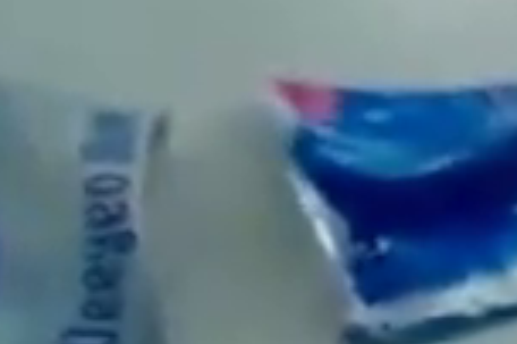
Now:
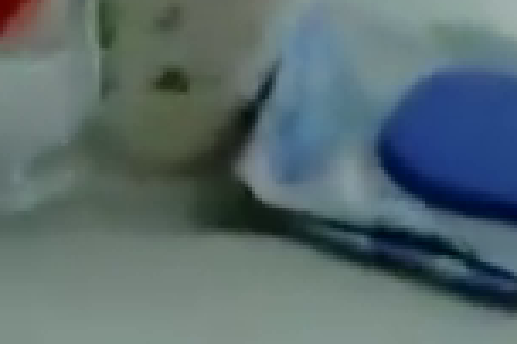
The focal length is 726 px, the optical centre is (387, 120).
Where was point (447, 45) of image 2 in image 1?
out of view
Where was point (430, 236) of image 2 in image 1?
out of view
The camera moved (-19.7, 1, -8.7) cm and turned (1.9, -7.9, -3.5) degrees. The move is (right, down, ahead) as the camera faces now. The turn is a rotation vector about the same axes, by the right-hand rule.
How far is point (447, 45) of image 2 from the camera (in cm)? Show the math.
Same point in image 1: out of view, so can't triangulate
Depth ≈ 30.3 cm
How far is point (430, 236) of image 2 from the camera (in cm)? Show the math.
Same point in image 1: out of view, so can't triangulate
Depth ≈ 22.7 cm
